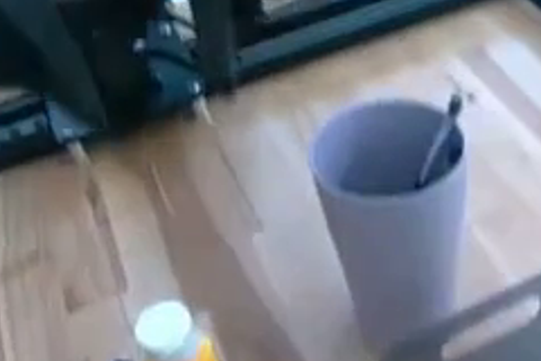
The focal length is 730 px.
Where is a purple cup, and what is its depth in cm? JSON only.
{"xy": [395, 222], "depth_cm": 33.3}
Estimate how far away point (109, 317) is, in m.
0.472
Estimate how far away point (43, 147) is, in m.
0.584
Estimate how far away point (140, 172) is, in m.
0.561
